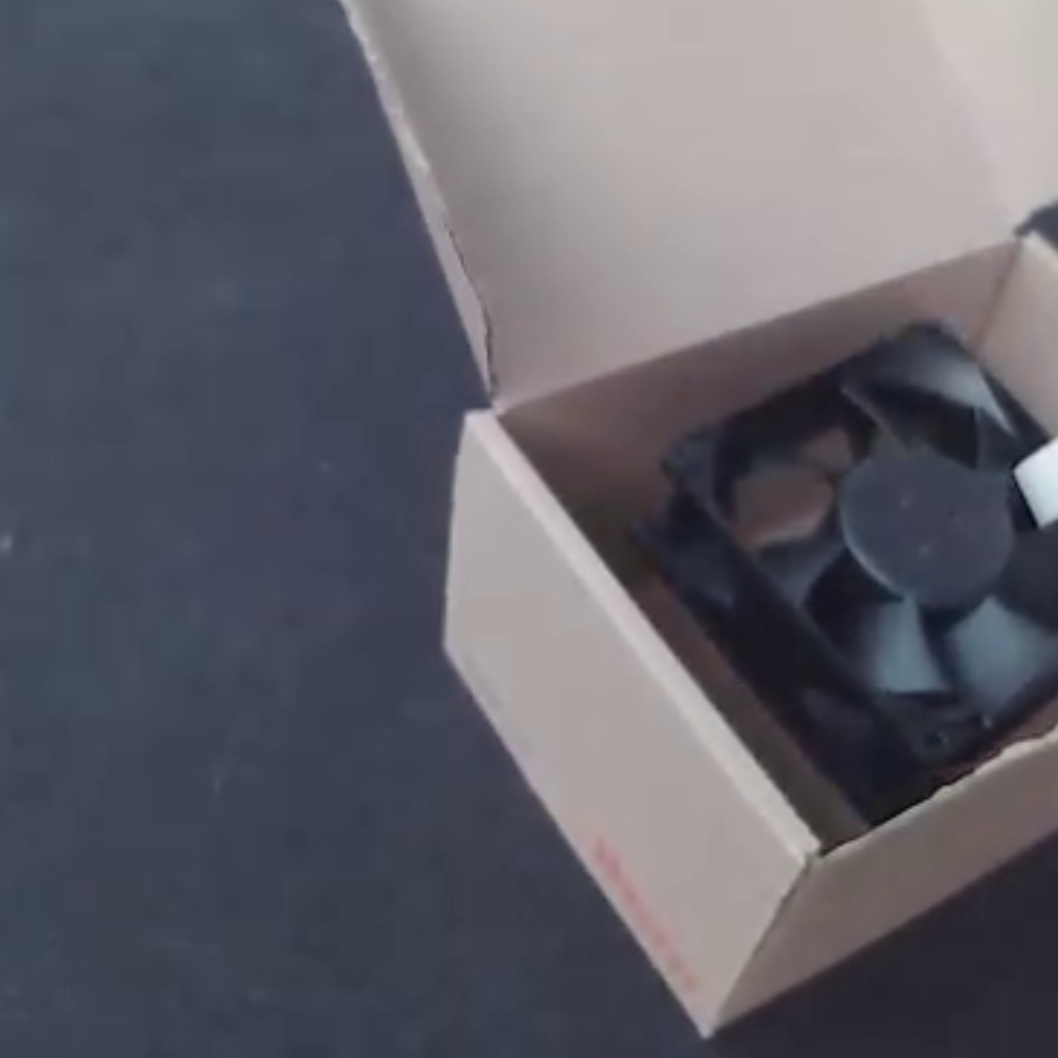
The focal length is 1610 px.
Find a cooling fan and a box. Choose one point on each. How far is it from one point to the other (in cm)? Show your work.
Cooling fan: at (847, 534), depth ≈ 35.8 cm
Box: at (737, 114), depth ≈ 39.2 cm
Gap in the image plane ≈ 10.4 cm
Depth gap = 39.2 − 35.8 = 3.4 cm
Total distance = √(gap in the image plane² + depth gap²) = √(10.4² + 3.4²) = 10.9 cm
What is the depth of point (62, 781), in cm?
36.6
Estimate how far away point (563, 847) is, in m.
0.37
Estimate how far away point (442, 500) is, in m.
0.45
